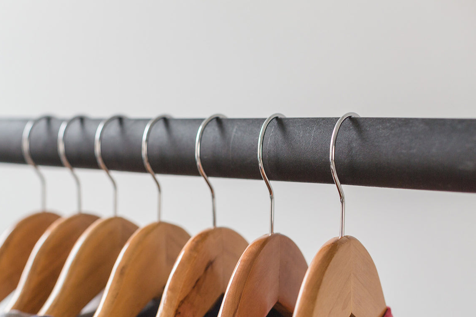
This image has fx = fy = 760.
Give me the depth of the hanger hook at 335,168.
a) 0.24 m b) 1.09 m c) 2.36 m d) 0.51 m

d

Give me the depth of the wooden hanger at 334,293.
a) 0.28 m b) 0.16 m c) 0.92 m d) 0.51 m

d

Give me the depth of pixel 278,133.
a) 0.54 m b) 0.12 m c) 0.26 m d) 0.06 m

a

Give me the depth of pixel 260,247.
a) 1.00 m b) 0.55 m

b

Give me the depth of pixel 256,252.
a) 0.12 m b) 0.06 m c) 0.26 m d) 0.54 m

d

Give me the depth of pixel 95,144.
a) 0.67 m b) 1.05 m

a

